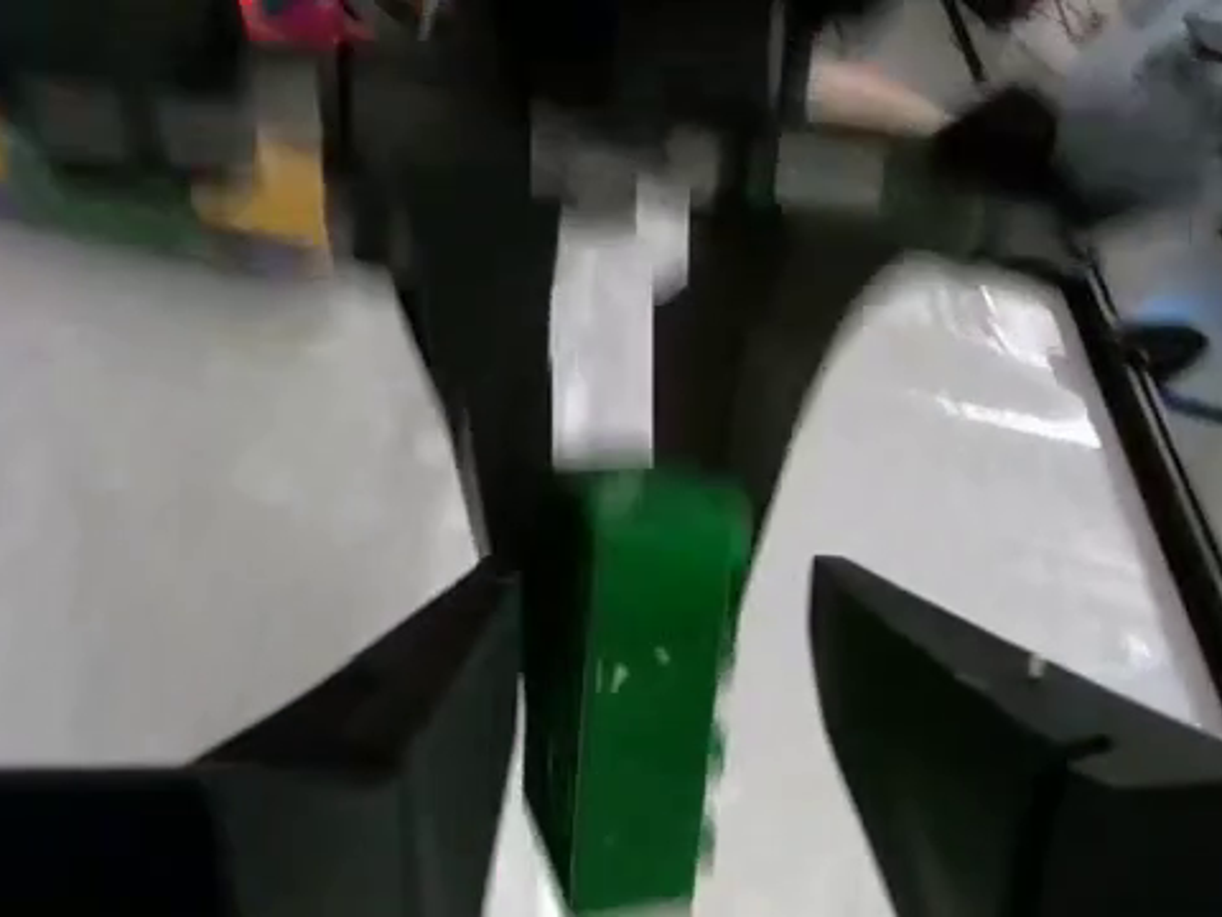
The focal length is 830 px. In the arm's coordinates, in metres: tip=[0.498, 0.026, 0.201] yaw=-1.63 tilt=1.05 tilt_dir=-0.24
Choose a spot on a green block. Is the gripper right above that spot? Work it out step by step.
Green block: at (642, 673)
Going straight down, the gripper lands at: (653, 606)
Gap right in the image ≈ 0.002 m
Gap up in the image ≈ -0.005 m
Image right, in the arm's axes = (cos(yaw), sin(yaw)) = (cos(-1.63), sin(-1.63)) = (-0.059, -0.998)
Image up, in the arm's axes = (-sin(yaw), cos(yaw)) = (0.998, -0.059)
Move = gap right × image right + gap up × image up = 0.002 × (-0.059, -0.998) + (-0.005) × (0.998, -0.059) = (-0.005, -0.002) m
New position = tip + move = (0.498, 0.026) + (-0.005, -0.002) = (0.493, 0.024) m
Length of the move = √((-0.005)² + (-0.002)²) = 0.005 m
Lined up (within 0.02 m)? 0.005 < 0.02, so yes
